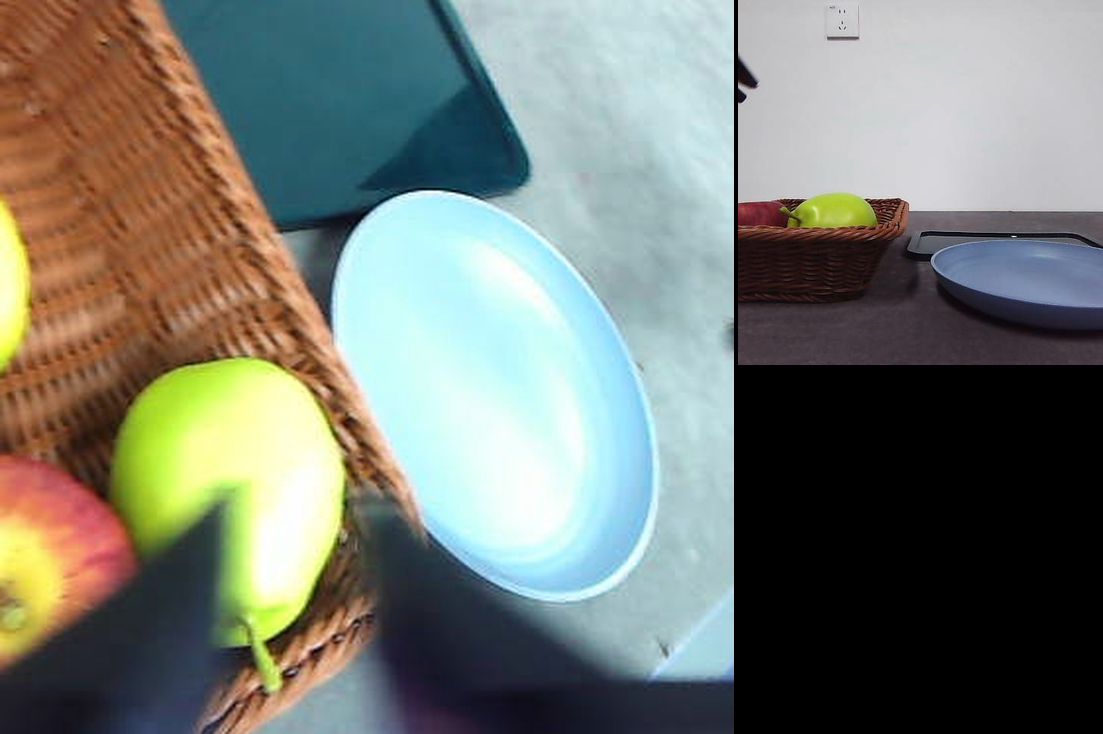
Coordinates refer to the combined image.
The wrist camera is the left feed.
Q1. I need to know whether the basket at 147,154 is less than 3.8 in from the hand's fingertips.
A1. No

